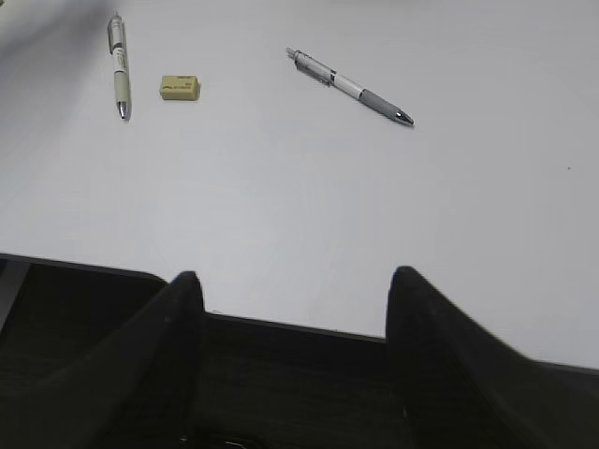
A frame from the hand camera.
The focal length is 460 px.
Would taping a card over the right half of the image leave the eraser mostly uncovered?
yes

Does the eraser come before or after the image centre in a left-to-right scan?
before

